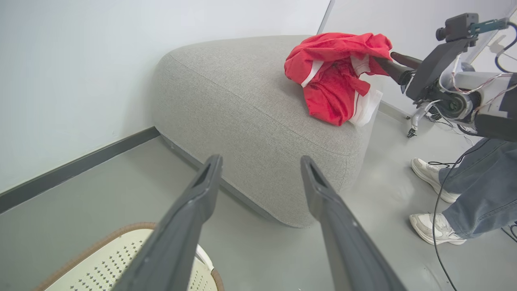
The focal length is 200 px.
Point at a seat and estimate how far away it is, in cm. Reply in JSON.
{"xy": [234, 92], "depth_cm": 41.7}
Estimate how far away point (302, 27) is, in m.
1.14
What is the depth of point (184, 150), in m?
0.54
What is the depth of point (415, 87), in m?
0.29
